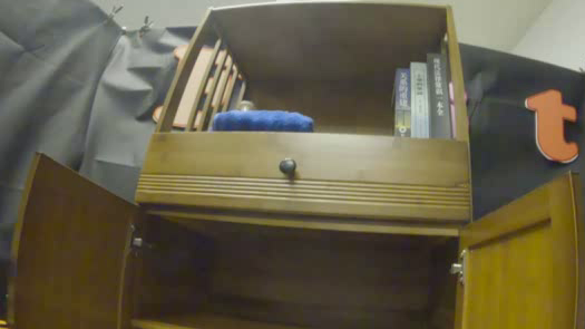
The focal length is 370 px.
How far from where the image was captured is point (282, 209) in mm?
537

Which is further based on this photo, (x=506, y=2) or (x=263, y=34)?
(x=506, y=2)

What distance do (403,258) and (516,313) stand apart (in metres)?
0.535

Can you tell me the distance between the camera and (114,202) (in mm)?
505

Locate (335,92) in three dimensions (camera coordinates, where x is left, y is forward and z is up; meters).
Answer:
(-0.126, 1.060, 0.251)

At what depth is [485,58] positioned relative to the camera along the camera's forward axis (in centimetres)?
107.1

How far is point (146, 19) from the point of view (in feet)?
3.964

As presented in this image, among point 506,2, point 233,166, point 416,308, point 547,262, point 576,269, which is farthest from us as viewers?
point 506,2

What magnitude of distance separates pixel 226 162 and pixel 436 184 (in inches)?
13.33

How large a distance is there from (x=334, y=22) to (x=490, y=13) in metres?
2.065

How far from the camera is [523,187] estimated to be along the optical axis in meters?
0.866

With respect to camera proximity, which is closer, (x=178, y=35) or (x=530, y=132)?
(x=530, y=132)

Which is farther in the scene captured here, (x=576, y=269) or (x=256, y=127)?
(x=256, y=127)

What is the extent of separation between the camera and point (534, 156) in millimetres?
899

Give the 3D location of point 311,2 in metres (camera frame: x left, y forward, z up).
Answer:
(-0.029, 0.805, 0.455)

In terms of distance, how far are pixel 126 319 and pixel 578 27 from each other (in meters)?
2.419

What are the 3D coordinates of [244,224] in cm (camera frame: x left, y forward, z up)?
(8.0, 57.0, -10.9)

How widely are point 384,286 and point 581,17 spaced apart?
205.9cm

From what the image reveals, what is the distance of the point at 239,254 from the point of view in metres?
0.852

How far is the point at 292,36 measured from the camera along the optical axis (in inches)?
36.07

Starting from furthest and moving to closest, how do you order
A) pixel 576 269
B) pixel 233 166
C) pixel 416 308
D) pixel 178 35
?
pixel 178 35
pixel 416 308
pixel 233 166
pixel 576 269

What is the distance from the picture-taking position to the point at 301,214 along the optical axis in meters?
0.533

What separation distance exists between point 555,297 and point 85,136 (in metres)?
1.094
